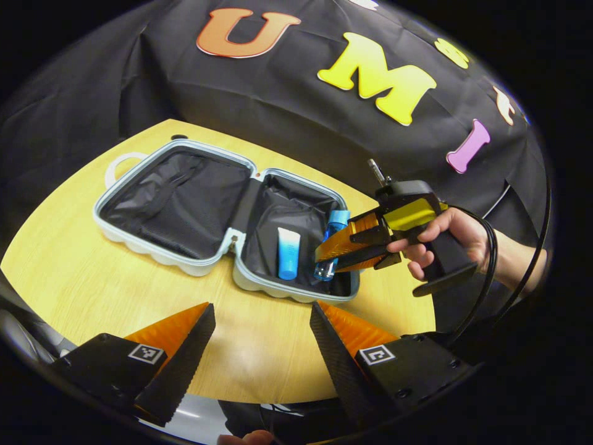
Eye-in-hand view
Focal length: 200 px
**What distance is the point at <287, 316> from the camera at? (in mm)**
Its depth is about 284 mm.

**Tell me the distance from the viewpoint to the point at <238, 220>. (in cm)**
The depth is 28.6 cm.

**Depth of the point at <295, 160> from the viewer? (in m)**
0.662 m, roughly.

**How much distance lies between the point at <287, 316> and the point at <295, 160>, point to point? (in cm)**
Best guess: 56.5 cm.

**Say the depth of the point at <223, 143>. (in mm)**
I'd estimate 540 mm.

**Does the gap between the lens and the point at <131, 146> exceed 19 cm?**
Yep.

